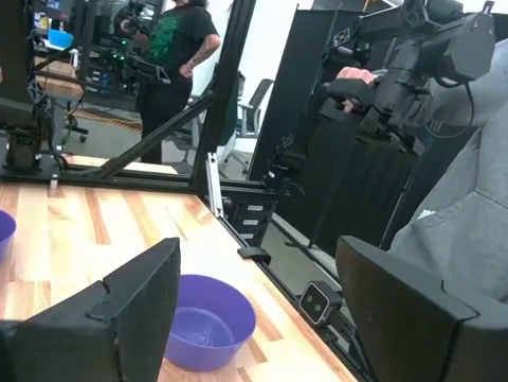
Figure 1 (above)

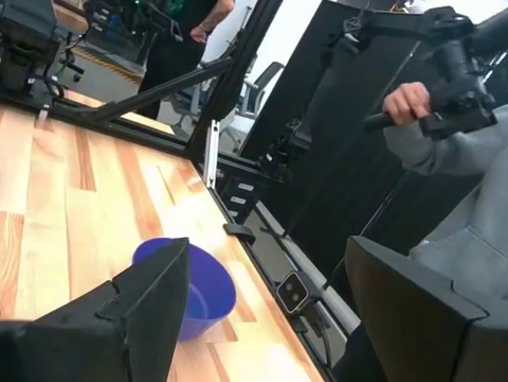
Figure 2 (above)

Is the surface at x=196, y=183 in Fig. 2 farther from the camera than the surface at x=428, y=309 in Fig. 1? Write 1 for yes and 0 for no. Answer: 1
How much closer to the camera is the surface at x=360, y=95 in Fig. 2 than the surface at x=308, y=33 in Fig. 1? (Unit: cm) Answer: 43.6 cm
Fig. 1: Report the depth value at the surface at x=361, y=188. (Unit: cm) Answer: 262.4 cm
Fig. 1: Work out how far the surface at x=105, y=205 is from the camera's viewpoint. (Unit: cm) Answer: 64.3 cm
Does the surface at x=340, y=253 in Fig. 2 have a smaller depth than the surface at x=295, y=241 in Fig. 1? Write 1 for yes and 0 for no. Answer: 1
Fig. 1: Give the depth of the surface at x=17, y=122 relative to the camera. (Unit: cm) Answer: 55.4 cm
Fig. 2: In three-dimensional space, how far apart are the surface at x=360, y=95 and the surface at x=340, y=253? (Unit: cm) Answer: 122.2 cm
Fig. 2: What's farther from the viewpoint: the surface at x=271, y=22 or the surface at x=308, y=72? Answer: the surface at x=308, y=72
